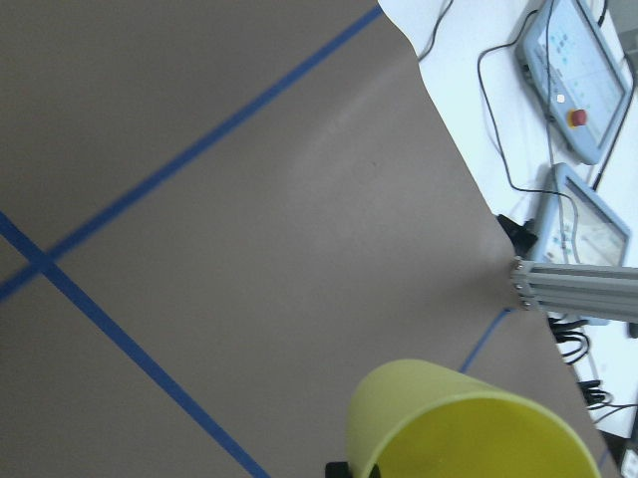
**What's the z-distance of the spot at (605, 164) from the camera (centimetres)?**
96.4 cm

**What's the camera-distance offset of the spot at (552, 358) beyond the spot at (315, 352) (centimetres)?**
31.1 cm

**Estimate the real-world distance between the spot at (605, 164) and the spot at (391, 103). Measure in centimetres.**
69.3 cm

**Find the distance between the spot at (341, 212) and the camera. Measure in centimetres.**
47.0 cm

